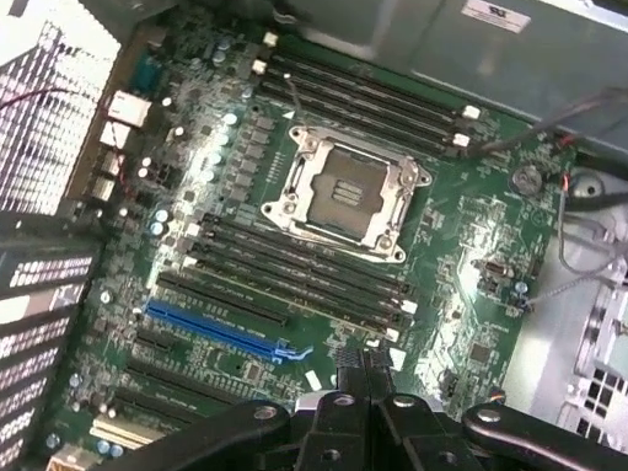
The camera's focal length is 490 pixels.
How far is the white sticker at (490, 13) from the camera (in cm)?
23.4
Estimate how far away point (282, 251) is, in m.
0.329
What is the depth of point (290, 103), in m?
0.336
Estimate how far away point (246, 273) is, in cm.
32.7
